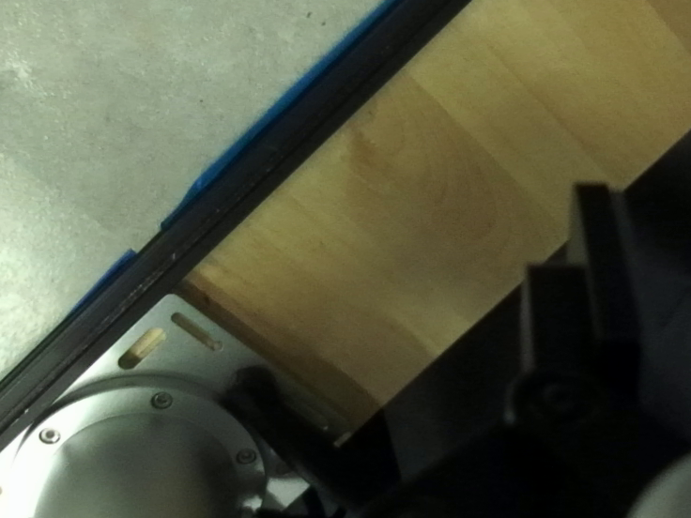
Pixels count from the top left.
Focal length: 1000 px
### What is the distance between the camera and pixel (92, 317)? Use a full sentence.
The distance from the camera to pixel (92, 317) is 49.8 cm.

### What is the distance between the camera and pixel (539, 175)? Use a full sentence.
The distance from the camera to pixel (539, 175) is 50.0 cm.

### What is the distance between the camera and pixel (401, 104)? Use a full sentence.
The distance from the camera to pixel (401, 104) is 47.5 cm.

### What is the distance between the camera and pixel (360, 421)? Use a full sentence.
The distance from the camera to pixel (360, 421) is 55.7 cm.

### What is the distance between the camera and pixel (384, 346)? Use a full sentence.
The distance from the camera to pixel (384, 346) is 53.7 cm.

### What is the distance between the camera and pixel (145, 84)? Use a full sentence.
The distance from the camera to pixel (145, 84) is 45.6 cm.

